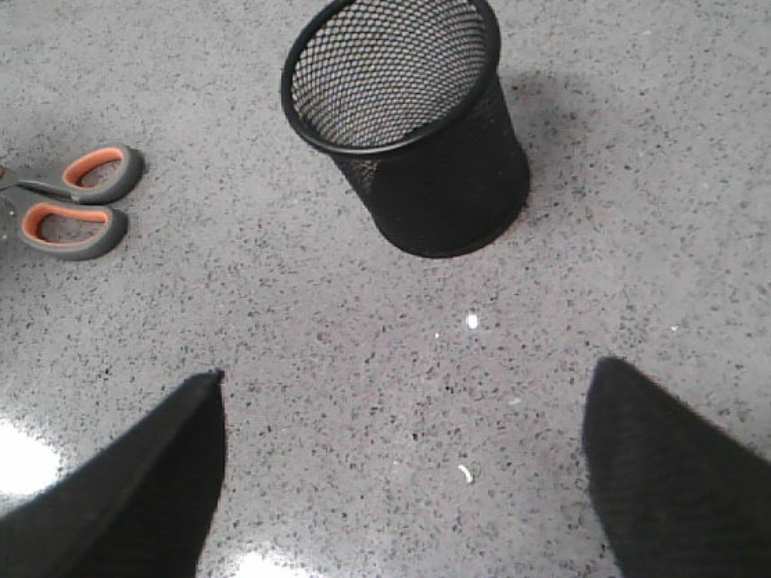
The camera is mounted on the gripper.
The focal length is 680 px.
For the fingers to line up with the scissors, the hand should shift 226 mm left.
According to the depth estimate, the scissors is 421 mm from the camera.
